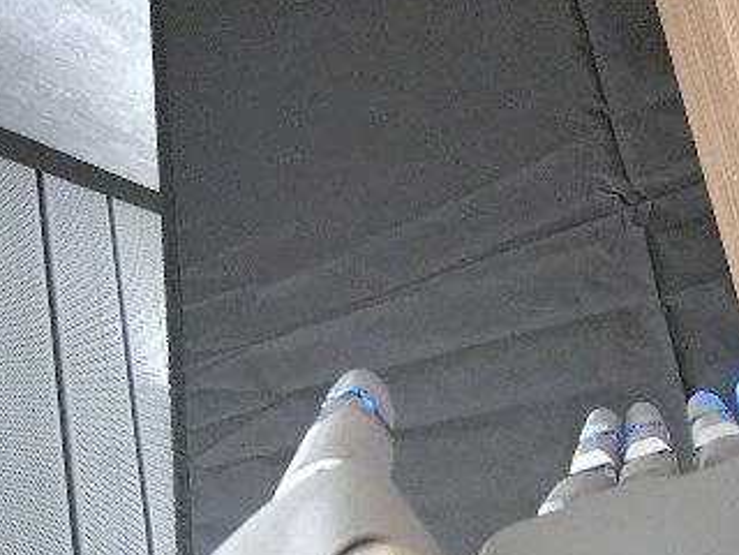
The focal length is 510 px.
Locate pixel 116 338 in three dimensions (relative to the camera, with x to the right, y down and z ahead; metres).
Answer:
(-0.715, 0.183, 1.751)

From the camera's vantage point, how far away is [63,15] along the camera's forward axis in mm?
1381

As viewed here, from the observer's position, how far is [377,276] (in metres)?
0.77

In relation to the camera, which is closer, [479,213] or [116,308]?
[479,213]

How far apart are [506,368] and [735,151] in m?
0.35

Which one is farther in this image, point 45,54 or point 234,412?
point 45,54

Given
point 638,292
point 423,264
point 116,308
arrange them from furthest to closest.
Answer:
point 116,308
point 423,264
point 638,292

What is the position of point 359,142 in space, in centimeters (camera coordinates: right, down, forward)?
(-0.5, -18.5, 84.0)

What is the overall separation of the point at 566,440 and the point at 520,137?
369mm

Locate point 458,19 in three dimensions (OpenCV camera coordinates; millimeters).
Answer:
(136, -339, 777)

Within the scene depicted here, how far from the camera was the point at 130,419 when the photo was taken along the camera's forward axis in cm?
168.2

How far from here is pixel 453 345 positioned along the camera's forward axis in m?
0.68

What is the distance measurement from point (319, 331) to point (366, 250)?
131 millimetres

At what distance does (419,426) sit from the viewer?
680mm

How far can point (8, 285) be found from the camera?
1577 mm

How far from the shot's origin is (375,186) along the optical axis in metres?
0.80

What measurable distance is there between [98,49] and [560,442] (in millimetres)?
1381

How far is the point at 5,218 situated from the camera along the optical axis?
64.48 inches

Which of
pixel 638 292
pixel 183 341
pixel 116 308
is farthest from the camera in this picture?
pixel 116 308

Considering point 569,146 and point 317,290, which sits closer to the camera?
point 569,146

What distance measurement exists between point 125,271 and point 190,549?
1.18m

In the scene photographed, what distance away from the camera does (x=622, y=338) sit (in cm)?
54.8

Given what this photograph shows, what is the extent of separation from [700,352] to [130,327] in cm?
168.3
